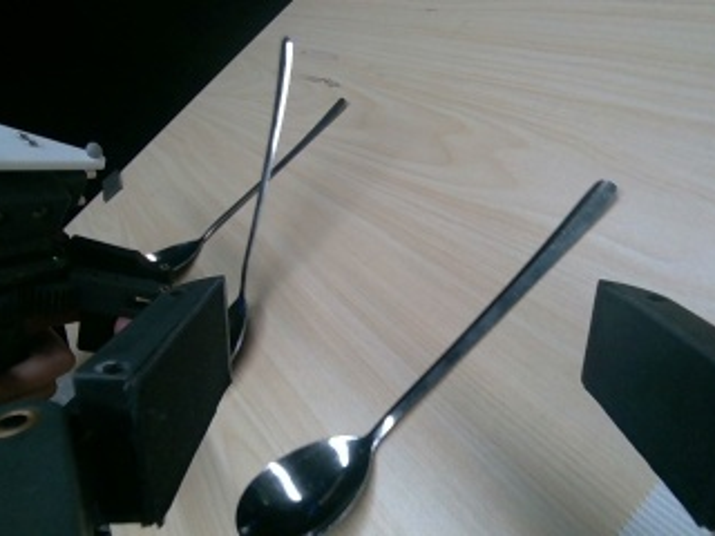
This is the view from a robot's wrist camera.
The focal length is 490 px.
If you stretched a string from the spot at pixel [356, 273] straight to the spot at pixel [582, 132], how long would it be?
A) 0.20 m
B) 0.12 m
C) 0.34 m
B

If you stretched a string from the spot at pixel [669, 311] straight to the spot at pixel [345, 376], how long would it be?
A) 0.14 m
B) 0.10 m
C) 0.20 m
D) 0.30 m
A

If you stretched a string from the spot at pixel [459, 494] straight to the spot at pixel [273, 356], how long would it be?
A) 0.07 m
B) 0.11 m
B

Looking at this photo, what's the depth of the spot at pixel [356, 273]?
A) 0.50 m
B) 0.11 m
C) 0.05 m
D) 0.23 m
D

